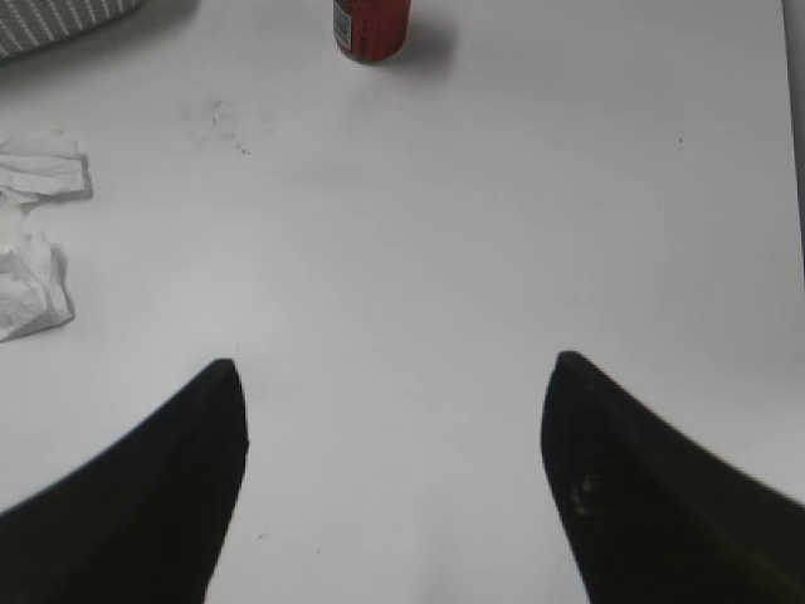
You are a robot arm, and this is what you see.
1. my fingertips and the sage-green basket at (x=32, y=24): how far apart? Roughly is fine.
427mm away.
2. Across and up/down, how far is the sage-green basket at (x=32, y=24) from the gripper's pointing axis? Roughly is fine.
The gripper should go 236mm to the left and 57mm up.
